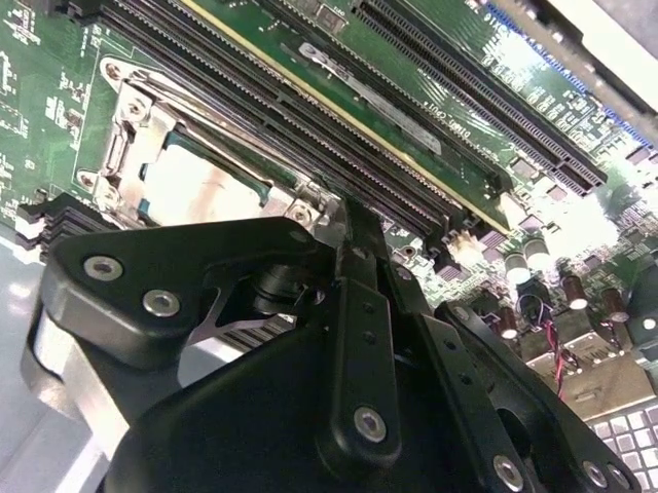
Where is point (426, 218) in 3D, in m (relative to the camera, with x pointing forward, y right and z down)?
(0.153, 0.037, -0.009)

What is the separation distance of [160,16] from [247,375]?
114mm

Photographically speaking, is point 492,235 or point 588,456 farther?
point 492,235

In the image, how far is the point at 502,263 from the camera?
16.1 cm

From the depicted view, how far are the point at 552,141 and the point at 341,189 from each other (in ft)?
0.232

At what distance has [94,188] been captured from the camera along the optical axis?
179mm

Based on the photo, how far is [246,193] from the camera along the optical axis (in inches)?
6.07

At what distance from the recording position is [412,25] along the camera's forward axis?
107 mm

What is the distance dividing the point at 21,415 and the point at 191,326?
155 mm

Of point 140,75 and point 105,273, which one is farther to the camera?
point 140,75

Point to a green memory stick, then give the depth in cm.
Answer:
(360, 98), 11.0 cm

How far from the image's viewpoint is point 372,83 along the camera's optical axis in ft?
0.402

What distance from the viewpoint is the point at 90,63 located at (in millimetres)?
142

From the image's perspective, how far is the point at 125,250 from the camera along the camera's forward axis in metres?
0.081

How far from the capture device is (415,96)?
0.127 metres

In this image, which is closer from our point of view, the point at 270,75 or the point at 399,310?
the point at 399,310

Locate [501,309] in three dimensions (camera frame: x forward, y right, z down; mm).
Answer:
(170, 73, 28)

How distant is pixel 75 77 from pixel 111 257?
108mm
